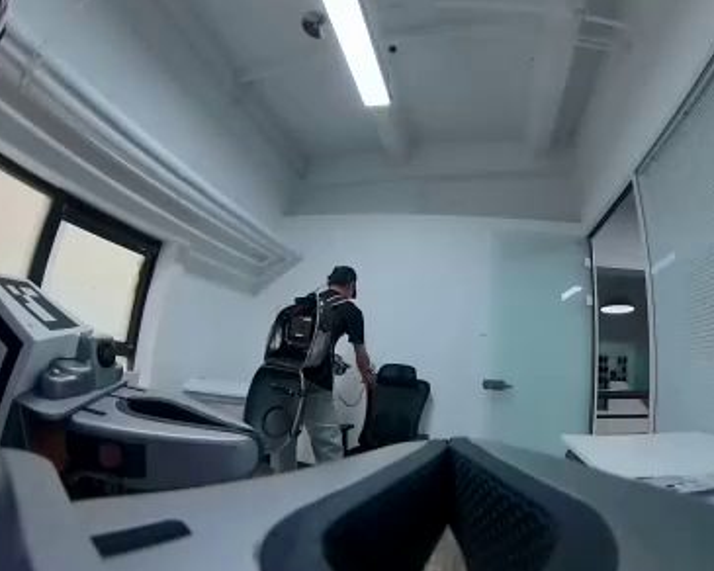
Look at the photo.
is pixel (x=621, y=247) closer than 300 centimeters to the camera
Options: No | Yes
Yes

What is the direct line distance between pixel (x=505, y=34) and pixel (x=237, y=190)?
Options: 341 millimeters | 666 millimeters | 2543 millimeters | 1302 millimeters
2543 millimeters

